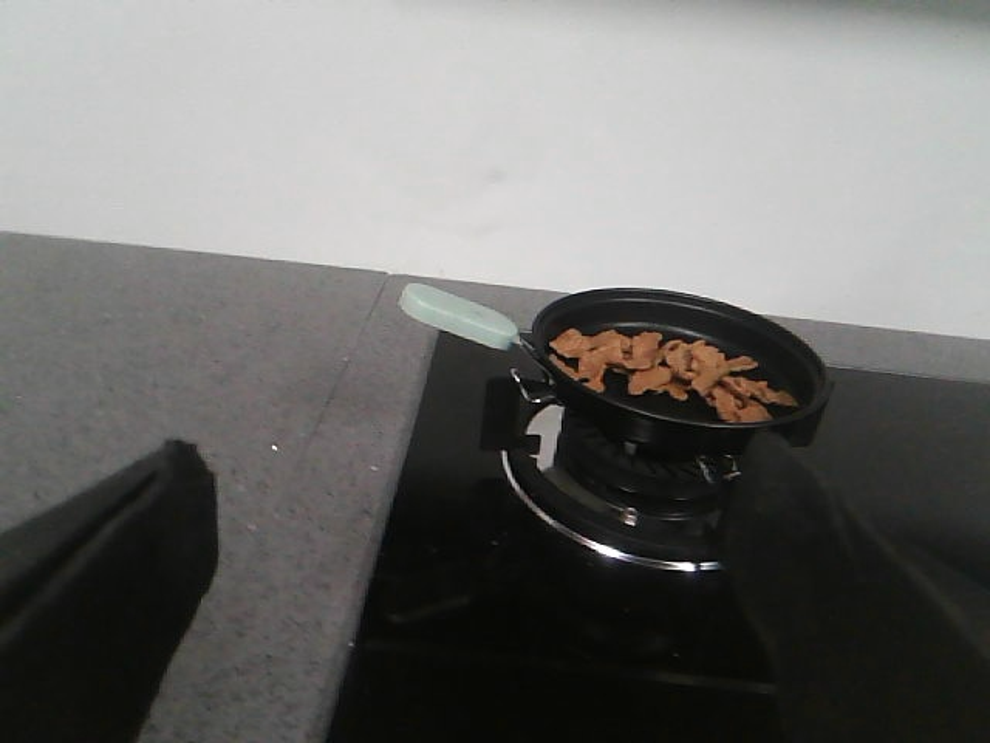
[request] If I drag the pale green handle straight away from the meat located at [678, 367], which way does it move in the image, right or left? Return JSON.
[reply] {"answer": "left"}
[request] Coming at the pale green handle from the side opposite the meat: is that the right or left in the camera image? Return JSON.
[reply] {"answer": "left"}
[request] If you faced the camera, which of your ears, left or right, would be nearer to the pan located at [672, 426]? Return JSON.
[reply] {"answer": "left"}
